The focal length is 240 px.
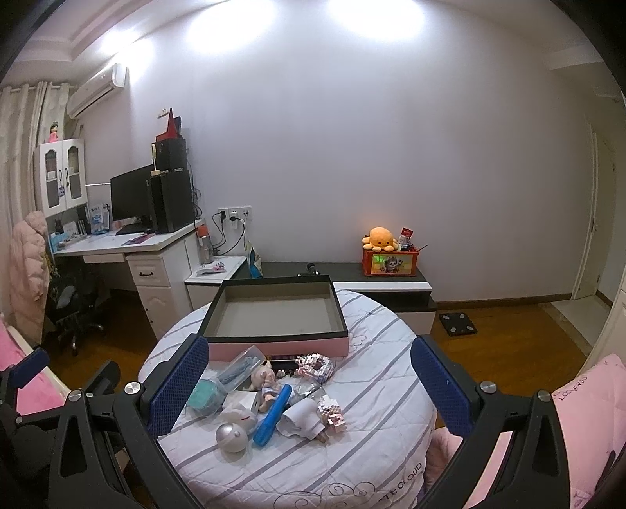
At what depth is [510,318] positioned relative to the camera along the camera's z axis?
1461 mm

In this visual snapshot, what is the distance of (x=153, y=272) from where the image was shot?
116.4 centimetres

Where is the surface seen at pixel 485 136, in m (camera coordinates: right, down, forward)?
(1.246, -0.929, 1.165)

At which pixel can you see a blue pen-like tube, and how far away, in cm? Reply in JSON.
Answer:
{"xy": [271, 415], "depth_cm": 28.9}

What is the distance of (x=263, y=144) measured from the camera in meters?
1.359

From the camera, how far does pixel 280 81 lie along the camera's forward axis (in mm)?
1178

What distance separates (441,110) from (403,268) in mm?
1100

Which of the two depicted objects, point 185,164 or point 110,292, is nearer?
point 185,164

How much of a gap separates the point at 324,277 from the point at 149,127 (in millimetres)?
1818

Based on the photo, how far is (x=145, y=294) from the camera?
123.2cm

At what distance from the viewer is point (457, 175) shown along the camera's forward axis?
1315 millimetres

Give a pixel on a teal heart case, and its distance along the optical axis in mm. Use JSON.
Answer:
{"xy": [205, 396], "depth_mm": 304}

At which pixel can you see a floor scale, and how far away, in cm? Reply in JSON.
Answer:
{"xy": [457, 322], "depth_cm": 150.3}

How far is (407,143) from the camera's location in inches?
50.32

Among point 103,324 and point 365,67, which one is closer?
point 365,67

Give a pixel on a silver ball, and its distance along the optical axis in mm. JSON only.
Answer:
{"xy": [231, 436], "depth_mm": 239}

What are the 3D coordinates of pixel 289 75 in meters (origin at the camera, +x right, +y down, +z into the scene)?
(-0.120, -1.218, 1.159)

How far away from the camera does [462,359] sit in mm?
1189

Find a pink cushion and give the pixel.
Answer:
[587,410]

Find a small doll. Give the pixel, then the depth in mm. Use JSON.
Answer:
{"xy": [266, 382], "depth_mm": 341}

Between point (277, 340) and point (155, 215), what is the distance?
128.5 cm

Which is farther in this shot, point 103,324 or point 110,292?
point 110,292

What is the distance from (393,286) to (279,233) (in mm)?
805
